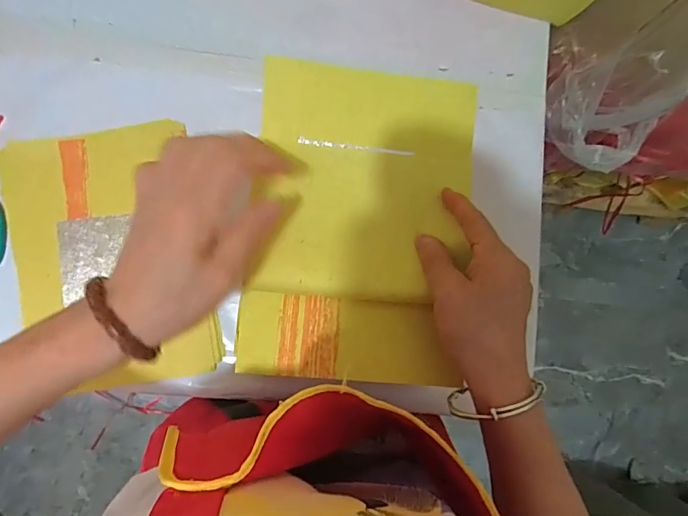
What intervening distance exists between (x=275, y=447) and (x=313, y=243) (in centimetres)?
14.1

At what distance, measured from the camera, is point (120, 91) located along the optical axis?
19.03 inches

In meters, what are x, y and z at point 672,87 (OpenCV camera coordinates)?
(0.361, -0.188, 0.504)

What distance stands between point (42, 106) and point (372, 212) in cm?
35.8

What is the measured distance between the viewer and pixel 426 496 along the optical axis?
0.708 ft

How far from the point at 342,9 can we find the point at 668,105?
14.88 inches

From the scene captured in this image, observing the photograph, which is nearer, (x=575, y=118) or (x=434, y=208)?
(x=434, y=208)

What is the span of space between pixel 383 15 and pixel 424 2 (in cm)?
4.4

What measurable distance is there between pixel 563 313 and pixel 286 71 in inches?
51.74

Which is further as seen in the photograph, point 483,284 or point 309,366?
point 309,366

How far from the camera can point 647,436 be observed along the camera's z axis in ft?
4.575

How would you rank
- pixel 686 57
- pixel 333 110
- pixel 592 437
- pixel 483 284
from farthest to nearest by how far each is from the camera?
pixel 592 437 > pixel 686 57 > pixel 333 110 > pixel 483 284

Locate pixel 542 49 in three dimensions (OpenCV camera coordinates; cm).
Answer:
(20.4, -21.4, 47.2)

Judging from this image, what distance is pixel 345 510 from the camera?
185mm

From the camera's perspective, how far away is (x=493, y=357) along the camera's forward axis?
269 mm

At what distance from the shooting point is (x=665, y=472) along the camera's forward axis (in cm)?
137.3

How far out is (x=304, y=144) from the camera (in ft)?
1.110

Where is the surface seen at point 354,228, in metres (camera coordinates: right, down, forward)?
(0.007, -0.021, 0.325)

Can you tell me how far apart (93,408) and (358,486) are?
1.242 meters

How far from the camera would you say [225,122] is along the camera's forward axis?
52.9 cm

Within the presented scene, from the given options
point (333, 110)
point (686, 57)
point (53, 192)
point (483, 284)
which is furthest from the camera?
point (686, 57)

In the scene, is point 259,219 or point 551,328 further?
point 551,328

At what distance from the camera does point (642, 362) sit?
1374mm
